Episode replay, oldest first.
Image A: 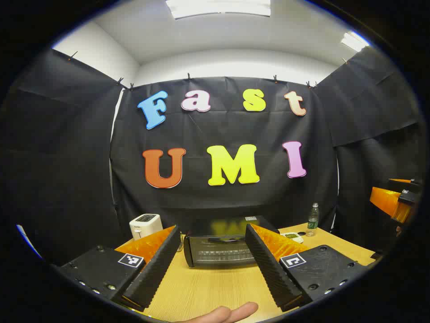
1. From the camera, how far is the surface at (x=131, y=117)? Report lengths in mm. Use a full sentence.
In camera coordinates, the surface at (x=131, y=117) has a depth of 927 mm.
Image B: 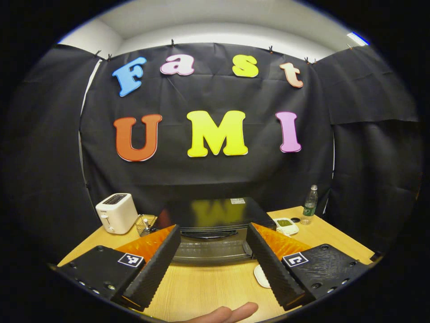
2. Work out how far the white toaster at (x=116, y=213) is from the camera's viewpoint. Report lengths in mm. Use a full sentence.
Relative to the camera, the white toaster at (x=116, y=213) sits at a depth of 429 mm.
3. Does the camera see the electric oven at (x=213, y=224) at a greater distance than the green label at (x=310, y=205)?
no
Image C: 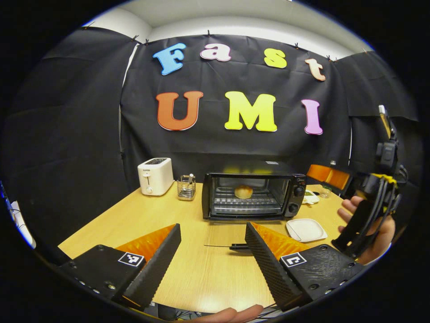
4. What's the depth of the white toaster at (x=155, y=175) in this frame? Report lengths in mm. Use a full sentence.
In camera coordinates, the white toaster at (x=155, y=175) has a depth of 568 mm.
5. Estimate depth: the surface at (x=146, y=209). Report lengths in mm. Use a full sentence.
The camera is separated from the surface at (x=146, y=209) by 482 mm.
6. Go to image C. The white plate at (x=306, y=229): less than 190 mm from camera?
no
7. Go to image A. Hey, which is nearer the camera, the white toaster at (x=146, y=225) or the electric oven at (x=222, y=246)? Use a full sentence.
Out of the white toaster at (x=146, y=225) and the electric oven at (x=222, y=246), closest to the camera is the electric oven.
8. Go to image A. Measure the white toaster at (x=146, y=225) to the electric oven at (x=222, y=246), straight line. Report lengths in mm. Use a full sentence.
distance from the white toaster at (x=146, y=225) to the electric oven at (x=222, y=246) is roughly 373 mm
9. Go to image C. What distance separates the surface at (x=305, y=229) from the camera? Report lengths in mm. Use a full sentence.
The surface at (x=305, y=229) lies at roughly 354 mm from the camera.
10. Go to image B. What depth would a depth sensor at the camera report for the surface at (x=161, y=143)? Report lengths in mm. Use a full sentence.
The distance between the lens and the surface at (x=161, y=143) is 739 mm.
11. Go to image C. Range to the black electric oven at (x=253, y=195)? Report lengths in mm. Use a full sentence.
The estimated depth of the black electric oven at (x=253, y=195) from the camera is 549 mm.
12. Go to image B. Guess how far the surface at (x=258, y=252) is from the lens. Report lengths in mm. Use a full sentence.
In camera coordinates, the surface at (x=258, y=252) has a depth of 95 mm.
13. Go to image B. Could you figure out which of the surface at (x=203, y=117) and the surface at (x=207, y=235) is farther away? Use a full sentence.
Given the surface at (x=203, y=117) and the surface at (x=207, y=235), the farther one from the lens is the surface at (x=203, y=117).
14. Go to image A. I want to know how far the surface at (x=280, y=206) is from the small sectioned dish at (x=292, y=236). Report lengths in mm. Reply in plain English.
Straight-line distance, the surface at (x=280, y=206) to the small sectioned dish at (x=292, y=236): 310 mm.
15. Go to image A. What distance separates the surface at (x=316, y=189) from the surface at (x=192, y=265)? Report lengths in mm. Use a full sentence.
The segment joining the surface at (x=316, y=189) and the surface at (x=192, y=265) has a length of 995 mm.
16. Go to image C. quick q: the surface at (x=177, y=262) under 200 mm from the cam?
no
